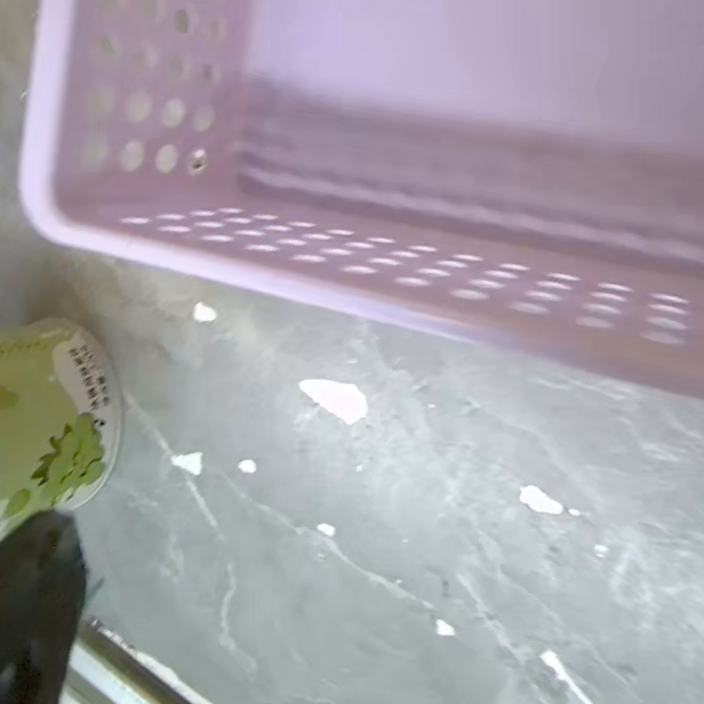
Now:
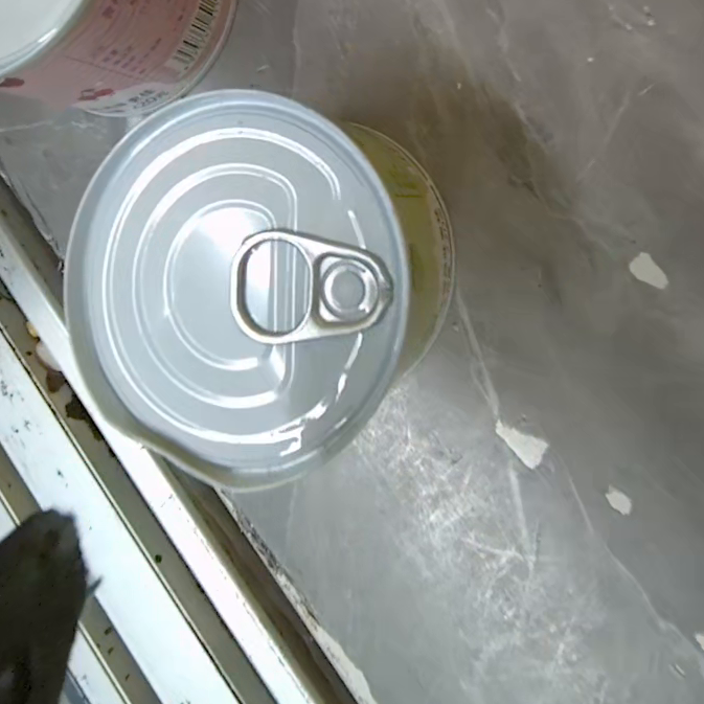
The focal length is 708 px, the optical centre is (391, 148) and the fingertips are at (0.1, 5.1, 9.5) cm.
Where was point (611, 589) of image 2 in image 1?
[265, 525]
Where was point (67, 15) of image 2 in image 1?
out of view
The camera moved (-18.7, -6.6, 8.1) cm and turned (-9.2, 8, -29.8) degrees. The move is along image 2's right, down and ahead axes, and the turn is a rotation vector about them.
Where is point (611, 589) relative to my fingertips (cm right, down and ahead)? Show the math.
Same point in image 1: (265, 525)
Lens distortion: small
Corrected for the turn = (265, 525) rotated by (9.2, -8, 29.8) degrees = (31, 276)
Shift in x = 31 − 611 = -580 px
Pixels from centre = 31 − 391 = -360 px
Depth = (focal length × move right − pixels from centre × move ahead) / shift = (708 × (-18.7) − (-360) × 8.1) / (-580) = (-13239.6 − (-2916)) / (-580) = -10323.6 / (-580) = 17.8 cm
Right of the camera ≈ 5.5 cm
Down from the camera ≈ 10.4 cm
From the fingertips = (right, down, depth) − fingertips = (5.5, 10.4, 17.8) − (0.1, 5.1, 9.5) = (5.4, 5.3, 8.3) cm
Between the fingers? no
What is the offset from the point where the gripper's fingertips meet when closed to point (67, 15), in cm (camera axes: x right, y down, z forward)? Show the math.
Same point in image 1: out of view, so can't triangulate
Depth by eye ≈ 15.3 cm
Right of the camera ≈ -7.0 cm
Down from the camera ≈ -2.7 cm
From the fingertips = (right, down, depth) − fingertips = (-7.0, -2.7, 15.3) − (0.1, 5.1, 9.5) = (-7.1, -7.8, 5.8) cm
Between the fingers? no
